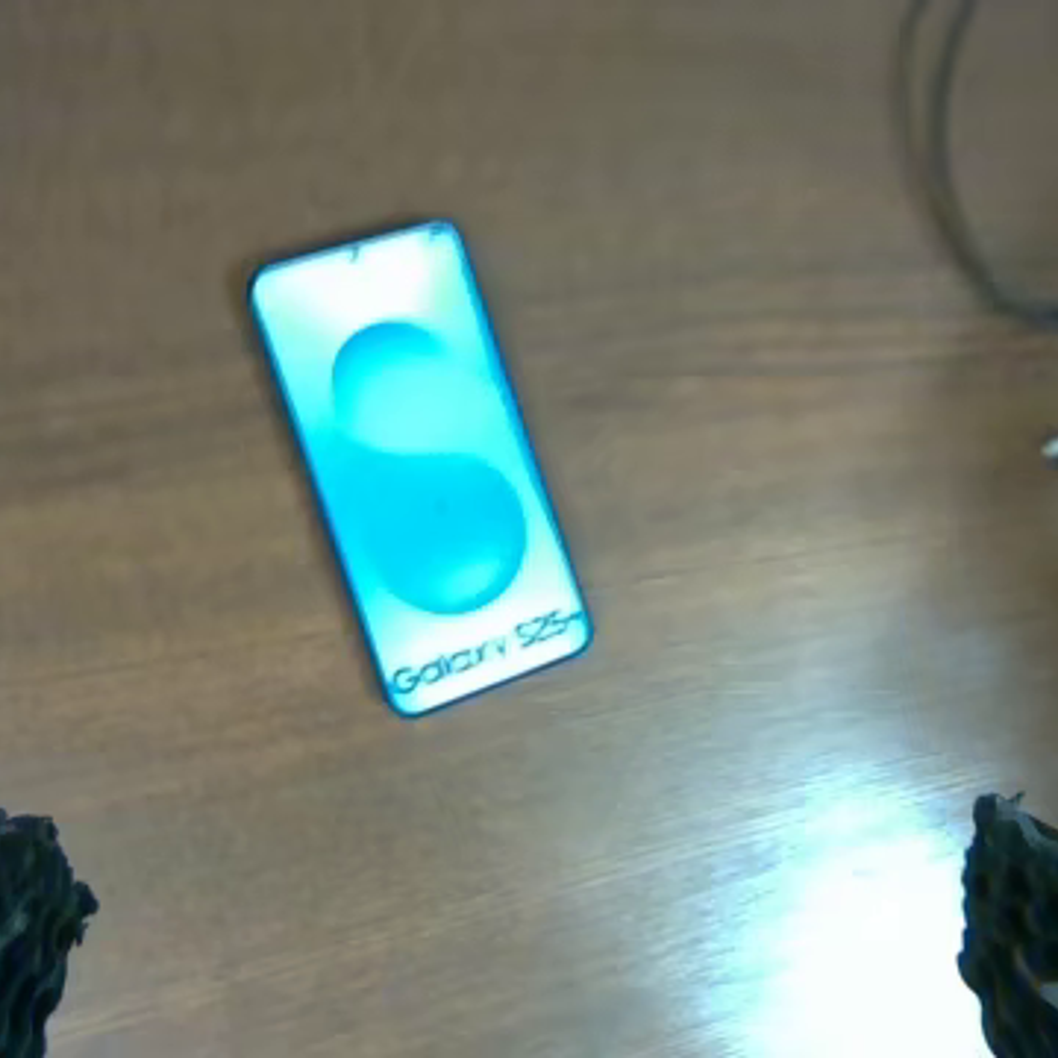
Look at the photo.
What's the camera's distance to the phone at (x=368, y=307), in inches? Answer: 12.7in.
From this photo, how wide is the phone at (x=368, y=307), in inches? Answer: 2.9in.
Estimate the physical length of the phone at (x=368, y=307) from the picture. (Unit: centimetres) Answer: 15.6cm.
